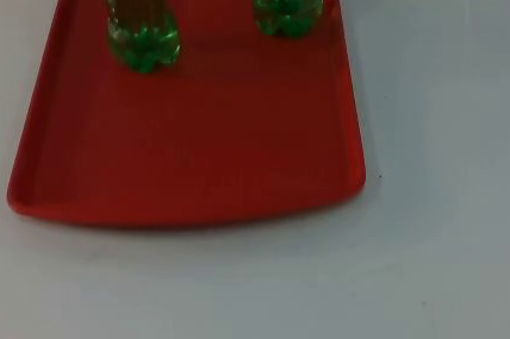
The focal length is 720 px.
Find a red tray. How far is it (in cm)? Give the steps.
Location: (242, 133)
Edge pixels: (36, 85), (347, 60)
Span in the image = √((347 - 36)² + (85 - 60)²) = 312 px
Real span ≈ 25.5 cm
Depth = focal length × real span / span in the image = 720 × 25.5 / 312 = 58.8 cm
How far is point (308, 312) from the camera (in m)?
0.46
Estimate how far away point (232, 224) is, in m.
0.51
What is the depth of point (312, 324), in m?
0.45
